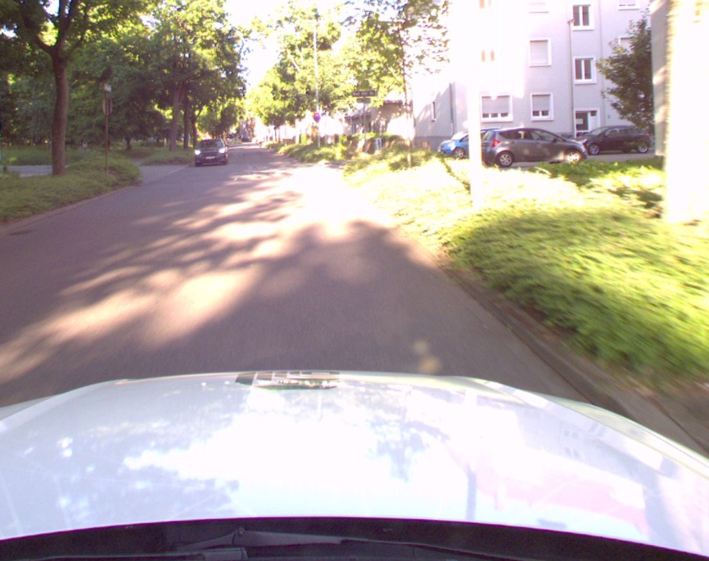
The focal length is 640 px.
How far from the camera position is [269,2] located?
48.4m

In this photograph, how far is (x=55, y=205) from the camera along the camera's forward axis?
45.6 feet

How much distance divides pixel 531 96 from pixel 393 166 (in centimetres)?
2271

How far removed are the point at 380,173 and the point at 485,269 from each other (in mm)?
10823

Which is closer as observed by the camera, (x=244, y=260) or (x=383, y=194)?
(x=244, y=260)

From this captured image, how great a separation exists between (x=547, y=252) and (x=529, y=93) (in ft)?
109

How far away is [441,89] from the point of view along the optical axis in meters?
38.9

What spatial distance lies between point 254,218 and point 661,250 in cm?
805

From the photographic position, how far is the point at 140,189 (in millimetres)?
19494

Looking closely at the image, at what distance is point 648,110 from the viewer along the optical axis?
20.5 meters

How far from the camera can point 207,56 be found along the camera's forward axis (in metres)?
37.8

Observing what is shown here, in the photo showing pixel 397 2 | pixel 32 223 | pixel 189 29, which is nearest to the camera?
pixel 32 223

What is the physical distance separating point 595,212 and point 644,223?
51 centimetres

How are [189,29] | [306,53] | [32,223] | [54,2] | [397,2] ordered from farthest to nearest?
[306,53] > [189,29] > [54,2] > [397,2] > [32,223]

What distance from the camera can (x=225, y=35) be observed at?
138 ft

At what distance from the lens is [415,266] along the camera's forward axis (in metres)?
7.55

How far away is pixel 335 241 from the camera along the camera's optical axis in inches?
365

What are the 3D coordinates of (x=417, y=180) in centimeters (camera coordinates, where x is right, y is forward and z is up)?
(117, 1247, 190)

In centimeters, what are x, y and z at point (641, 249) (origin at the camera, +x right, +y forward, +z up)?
(200, 486, 25)

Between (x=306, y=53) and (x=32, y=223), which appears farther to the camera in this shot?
(x=306, y=53)

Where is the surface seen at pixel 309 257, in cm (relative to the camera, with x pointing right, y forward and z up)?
(-61, 823, 30)

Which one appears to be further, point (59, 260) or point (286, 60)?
point (286, 60)

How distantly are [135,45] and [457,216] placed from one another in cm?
3505
